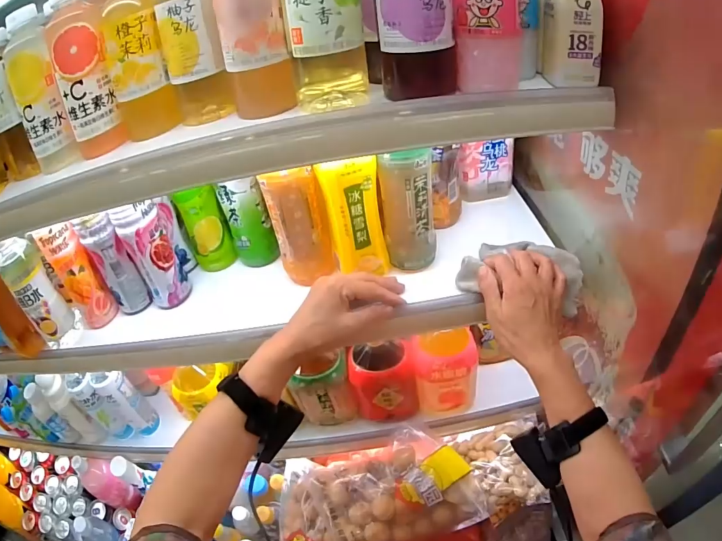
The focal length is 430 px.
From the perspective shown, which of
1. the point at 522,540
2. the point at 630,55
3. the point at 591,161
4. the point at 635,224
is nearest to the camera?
the point at 630,55

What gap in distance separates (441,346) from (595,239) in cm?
24.9

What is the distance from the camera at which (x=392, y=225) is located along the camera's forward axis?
1.595ft

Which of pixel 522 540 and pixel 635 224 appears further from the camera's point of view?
pixel 522 540

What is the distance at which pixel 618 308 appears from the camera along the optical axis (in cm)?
41.8

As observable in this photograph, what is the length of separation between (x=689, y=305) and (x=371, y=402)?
1.491 feet

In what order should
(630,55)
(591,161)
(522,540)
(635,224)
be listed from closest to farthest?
(630,55), (591,161), (635,224), (522,540)

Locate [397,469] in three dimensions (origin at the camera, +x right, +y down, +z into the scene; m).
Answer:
(0.045, 0.290, 0.574)

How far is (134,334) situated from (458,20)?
0.522 m

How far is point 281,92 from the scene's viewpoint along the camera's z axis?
1.164 feet

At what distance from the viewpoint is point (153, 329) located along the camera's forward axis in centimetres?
50.8

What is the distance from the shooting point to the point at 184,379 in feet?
1.989

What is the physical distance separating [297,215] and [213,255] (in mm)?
169

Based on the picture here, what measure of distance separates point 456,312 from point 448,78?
0.268m

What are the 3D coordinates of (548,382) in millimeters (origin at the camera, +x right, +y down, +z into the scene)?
(182, 114, 382)

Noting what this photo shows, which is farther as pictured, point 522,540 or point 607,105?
point 522,540

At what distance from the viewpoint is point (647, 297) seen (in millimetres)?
402

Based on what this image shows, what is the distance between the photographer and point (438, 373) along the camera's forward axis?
59.1 centimetres

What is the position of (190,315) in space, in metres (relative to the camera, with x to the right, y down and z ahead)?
(-0.222, 0.059, 0.522)

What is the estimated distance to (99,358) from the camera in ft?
1.662

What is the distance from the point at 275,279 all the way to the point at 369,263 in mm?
192

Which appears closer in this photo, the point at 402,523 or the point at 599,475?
the point at 599,475

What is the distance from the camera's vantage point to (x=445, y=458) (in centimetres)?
56.8
